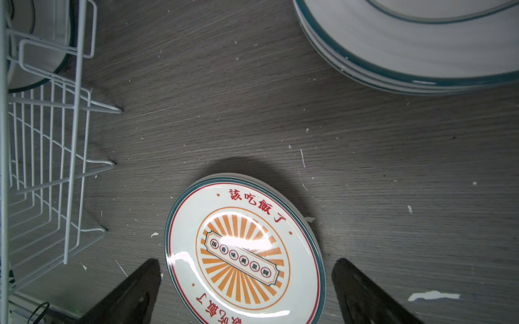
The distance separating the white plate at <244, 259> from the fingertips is 0.104 metres.
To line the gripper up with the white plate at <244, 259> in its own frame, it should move 0.007 metres to the left and 0.081 metres down.
